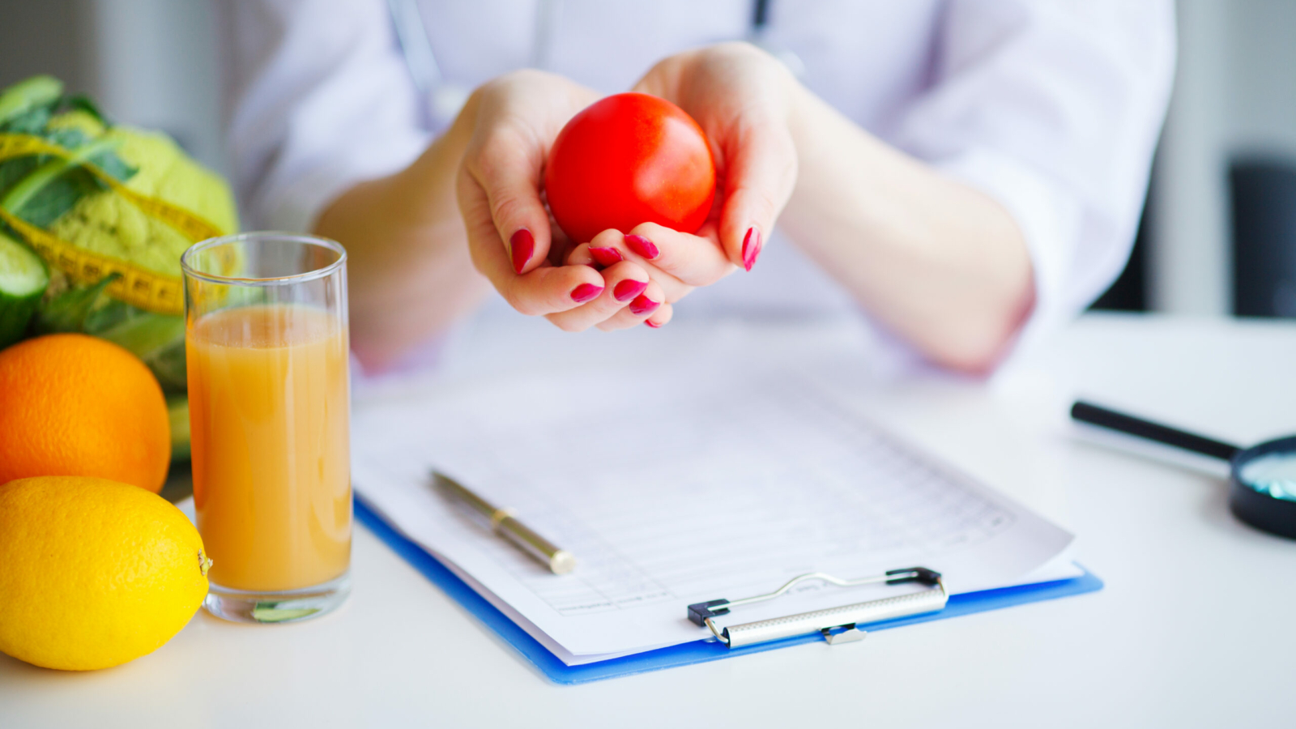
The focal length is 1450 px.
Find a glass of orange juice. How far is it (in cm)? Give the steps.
Position in the image: (270, 423)
Endpoints: (262, 232), (278, 621)
Size in the image = sqrt((278 - 262)**2 + (621 - 232)**2) = 389 px
Physical size ~ 15.0 cm
Distance from the camera = focal length * physical size / size in the image = 1450 * 15.0 / 389 = 55.9 cm
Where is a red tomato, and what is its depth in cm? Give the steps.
Position in the image: (630, 168)
Endpoints: (544, 179), (710, 159)
Size in the image = sqrt((710 - 544)**2 + (179 - 159)**2) = 167 px
Physical size ~ 6.8 cm
Distance from the camera = focal length * physical size / size in the image = 1450 * 6.8 / 167 = 59.0 cm
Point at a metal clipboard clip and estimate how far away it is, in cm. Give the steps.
Position in the image: (831, 614)
Endpoints: (697, 624), (945, 593)
Size in the image = sqrt((945 - 697)**2 + (624 - 593)**2) = 250 px
Physical size ~ 9.8 cm
Distance from the camera = focal length * physical size / size in the image = 1450 * 9.8 / 250 = 56.8 cm
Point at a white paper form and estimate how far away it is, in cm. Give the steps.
Position in the image: (679, 497)
Endpoints: (353, 466), (1068, 539)
Size in the image = sqrt((1068 - 353)**2 + (539 - 466)**2) = 719 px
Physical size ~ 33.7 cm
Distance from the camera = focal length * physical size / size in the image = 1450 * 33.7 / 719 = 68.0 cm
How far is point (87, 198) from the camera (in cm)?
63.7
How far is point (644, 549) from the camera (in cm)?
62.8
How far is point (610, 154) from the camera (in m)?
0.58
